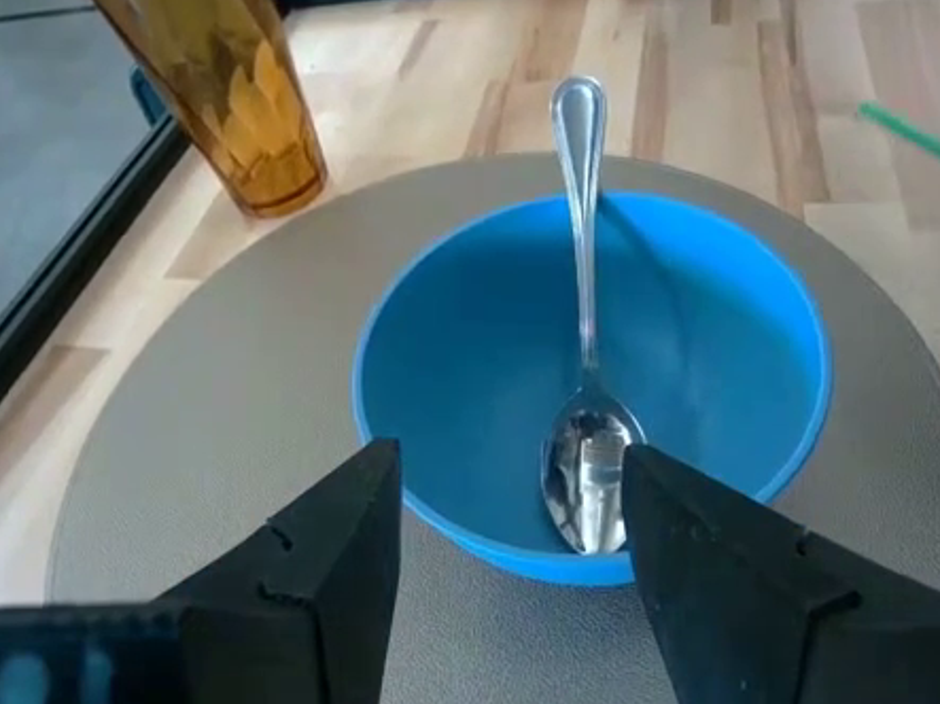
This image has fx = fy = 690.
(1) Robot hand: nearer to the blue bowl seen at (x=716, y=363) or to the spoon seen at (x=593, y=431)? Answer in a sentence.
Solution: Pretty sure it's the spoon.
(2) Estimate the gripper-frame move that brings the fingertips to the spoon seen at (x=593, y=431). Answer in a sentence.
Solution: Go 1.5 inches to the right, 2.2 inches down and 5.0 inches forward.
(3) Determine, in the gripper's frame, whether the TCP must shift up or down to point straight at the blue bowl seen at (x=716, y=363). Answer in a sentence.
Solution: Move down.
